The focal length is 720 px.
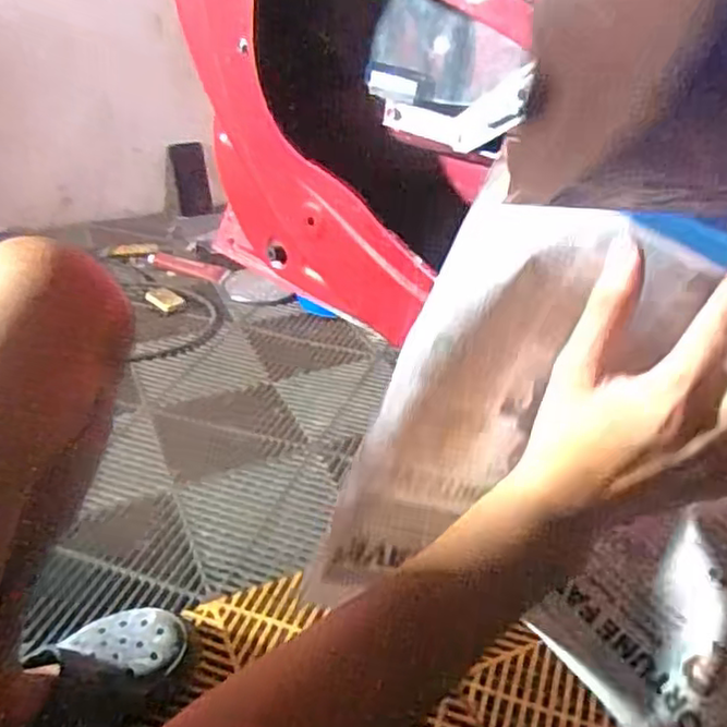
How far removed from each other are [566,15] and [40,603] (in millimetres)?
820

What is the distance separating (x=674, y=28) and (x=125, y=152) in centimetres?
165.3

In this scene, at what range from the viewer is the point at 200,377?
1.17 m

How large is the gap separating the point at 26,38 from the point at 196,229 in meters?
0.50

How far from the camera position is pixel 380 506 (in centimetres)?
39.1

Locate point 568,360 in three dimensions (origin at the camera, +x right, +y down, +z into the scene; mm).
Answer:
(98, -1, 344)

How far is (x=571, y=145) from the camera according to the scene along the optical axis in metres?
0.20

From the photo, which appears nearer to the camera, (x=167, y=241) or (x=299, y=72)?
(x=299, y=72)

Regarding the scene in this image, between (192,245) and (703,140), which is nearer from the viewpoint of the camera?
(703,140)

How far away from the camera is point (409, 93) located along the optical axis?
57.1 centimetres

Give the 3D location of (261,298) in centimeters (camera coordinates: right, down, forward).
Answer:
(-19.5, -12.5, 138.5)

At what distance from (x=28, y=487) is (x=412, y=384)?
313mm

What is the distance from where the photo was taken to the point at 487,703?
2.385ft

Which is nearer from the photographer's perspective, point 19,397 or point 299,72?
point 19,397

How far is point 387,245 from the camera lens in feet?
1.78

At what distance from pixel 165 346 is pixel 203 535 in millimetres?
444

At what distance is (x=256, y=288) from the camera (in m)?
1.39

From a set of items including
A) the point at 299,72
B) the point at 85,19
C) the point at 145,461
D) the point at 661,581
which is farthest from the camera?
the point at 85,19

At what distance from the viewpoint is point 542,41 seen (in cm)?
14.6

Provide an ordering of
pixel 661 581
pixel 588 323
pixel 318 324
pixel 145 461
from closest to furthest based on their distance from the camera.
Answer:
pixel 588 323
pixel 661 581
pixel 145 461
pixel 318 324

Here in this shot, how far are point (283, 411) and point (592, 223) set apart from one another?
0.81 m

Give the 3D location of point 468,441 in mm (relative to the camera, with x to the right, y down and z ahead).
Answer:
(56, 42, 388)

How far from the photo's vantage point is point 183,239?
155.6cm
